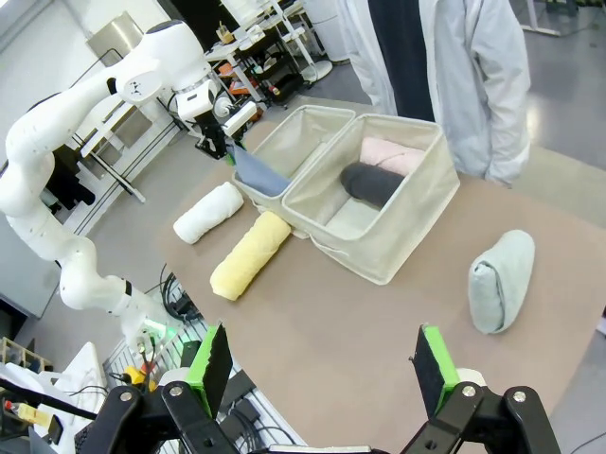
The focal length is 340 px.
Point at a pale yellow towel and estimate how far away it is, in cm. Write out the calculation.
Pixel: (237, 271)
Edge pixels: (236, 246), (261, 267)
Apparent size = sqrt((261 - 236)**2 + (267 - 246)**2) = 33 px
Physical size ~ 7.3 cm
Depth = focal length * physical size / apparent size = 340 * 7.3 / 33 = 75.2 cm
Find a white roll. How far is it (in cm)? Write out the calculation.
Pixel: (223, 200)
Edge pixels: (199, 201), (217, 224)
Apparent size = sqrt((217 - 199)**2 + (224 - 201)**2) = 29 px
Physical size ~ 8.3 cm
Depth = focal length * physical size / apparent size = 340 * 8.3 / 29 = 97.3 cm
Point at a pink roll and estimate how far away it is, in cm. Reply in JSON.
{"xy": [401, 160], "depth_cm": 66.8}
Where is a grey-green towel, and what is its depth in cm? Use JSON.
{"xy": [502, 271], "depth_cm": 35.3}
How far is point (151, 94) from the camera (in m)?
0.557
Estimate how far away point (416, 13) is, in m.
0.559
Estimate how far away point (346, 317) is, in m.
0.612
